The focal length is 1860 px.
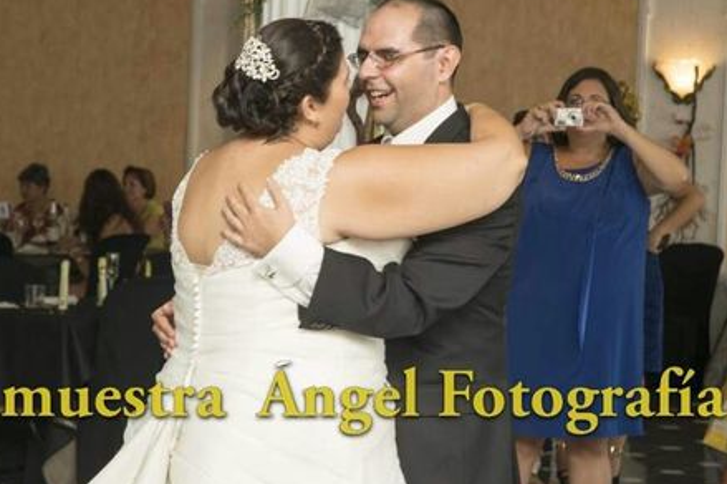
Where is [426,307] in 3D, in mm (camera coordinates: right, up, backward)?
(110, -115, -3270)

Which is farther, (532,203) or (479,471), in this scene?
(532,203)

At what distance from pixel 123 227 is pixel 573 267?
576 cm

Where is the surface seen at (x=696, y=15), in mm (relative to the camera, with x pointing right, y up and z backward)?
(2379, 1617, -13392)

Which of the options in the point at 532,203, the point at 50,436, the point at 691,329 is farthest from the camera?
the point at 691,329

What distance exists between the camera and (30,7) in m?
14.9

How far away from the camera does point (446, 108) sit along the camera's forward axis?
356cm

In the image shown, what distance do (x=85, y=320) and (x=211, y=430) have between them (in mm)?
4753

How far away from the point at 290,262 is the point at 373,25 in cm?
66

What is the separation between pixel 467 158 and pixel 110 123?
1163 cm

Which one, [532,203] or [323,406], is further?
[532,203]

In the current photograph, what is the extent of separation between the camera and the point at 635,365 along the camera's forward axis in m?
5.88

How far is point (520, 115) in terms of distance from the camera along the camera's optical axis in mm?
6968

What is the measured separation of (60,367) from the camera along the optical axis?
25.5ft

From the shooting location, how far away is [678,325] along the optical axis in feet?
41.3

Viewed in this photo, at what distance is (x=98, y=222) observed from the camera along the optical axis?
11.0 m

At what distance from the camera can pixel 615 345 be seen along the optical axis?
577 cm

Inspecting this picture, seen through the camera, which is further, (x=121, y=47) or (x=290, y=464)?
(x=121, y=47)

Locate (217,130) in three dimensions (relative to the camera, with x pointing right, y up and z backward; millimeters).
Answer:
(-1118, 858, -14254)

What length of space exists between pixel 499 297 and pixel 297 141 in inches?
23.4

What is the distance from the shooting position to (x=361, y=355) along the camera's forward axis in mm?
3273

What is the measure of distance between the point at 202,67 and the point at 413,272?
37.3 ft

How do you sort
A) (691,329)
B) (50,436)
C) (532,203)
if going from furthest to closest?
(691,329)
(50,436)
(532,203)
